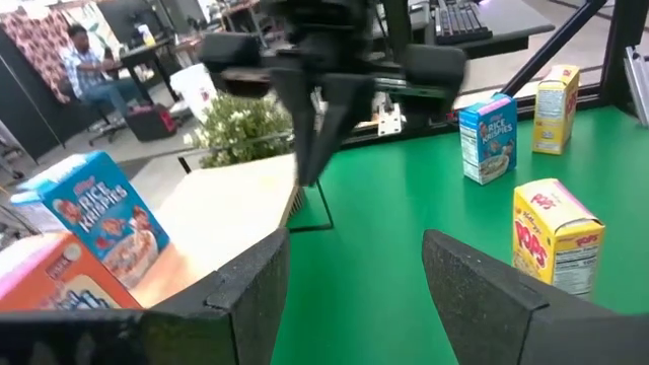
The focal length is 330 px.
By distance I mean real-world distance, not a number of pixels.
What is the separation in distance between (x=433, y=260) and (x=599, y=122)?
0.677 meters

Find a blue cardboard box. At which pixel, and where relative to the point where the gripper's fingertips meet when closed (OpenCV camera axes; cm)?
(106, 223), offset (-21.8, 1.7, 19.7)

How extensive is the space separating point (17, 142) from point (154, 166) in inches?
79.52

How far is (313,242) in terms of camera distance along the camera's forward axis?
20.81 inches

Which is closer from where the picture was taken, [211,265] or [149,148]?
[211,265]

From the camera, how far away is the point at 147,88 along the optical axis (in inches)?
170.29

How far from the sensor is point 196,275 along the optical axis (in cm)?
31.6

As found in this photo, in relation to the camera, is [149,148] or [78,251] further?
[149,148]

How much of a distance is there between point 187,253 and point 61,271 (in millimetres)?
166

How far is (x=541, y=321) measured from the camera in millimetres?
55

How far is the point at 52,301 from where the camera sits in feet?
0.575

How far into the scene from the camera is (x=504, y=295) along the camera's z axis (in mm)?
64

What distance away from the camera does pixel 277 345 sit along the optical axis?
396 millimetres

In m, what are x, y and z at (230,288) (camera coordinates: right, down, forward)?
(-0.019, 0.021, 0.066)

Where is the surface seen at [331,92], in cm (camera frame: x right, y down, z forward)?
(0.2, -6.1, 21.7)

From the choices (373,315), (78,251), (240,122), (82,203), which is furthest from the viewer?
(240,122)

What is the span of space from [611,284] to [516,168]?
23.4 centimetres

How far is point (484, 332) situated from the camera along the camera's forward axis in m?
0.071
